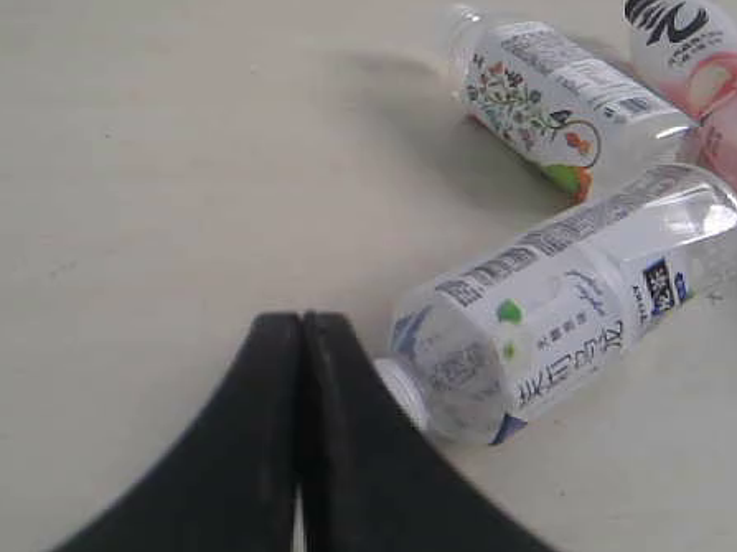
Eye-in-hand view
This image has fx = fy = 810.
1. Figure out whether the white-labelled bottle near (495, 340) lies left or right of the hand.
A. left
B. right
B.
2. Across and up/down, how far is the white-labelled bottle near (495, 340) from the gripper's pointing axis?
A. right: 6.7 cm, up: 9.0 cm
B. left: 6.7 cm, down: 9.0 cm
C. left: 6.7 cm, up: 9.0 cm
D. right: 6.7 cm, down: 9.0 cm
D.
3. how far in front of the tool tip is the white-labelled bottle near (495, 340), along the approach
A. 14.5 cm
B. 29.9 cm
A.
